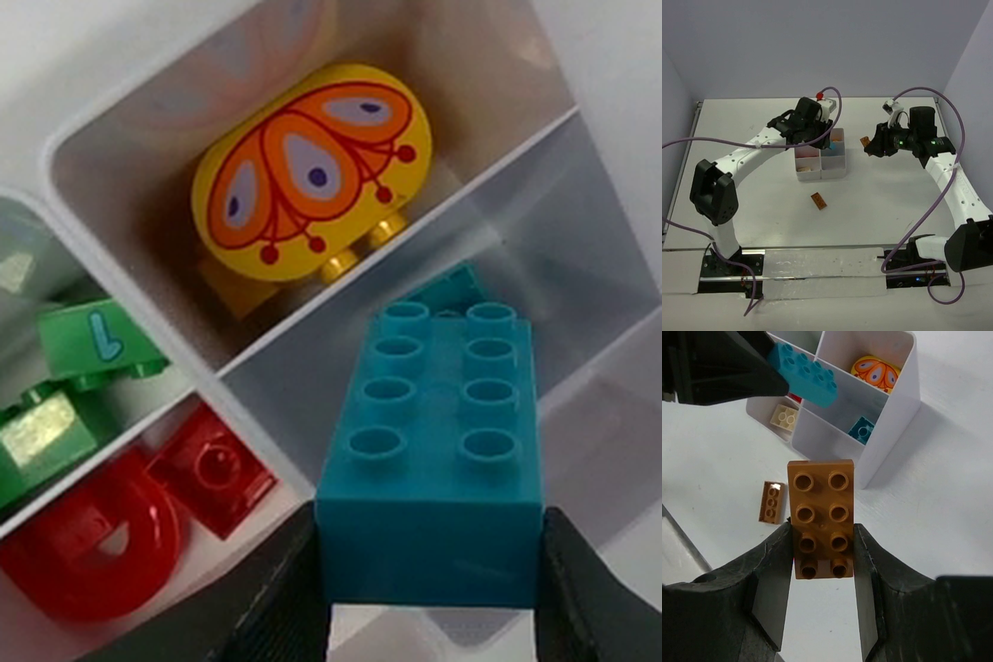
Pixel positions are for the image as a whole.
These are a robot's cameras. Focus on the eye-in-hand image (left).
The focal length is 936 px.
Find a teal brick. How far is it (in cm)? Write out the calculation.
Position in the image: (431, 439)
Endpoints: (328, 450), (538, 456)
Apparent size = √((538 − 328)² + (456 − 450)²) = 210 px
Physical size ≈ 3.1 cm
Depth = focal length × physical size ÷ apparent size = 936 × 3.1 ÷ 210 = 13.8 cm
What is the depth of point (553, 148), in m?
0.205
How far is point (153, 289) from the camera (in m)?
0.188
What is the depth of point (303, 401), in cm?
19.9
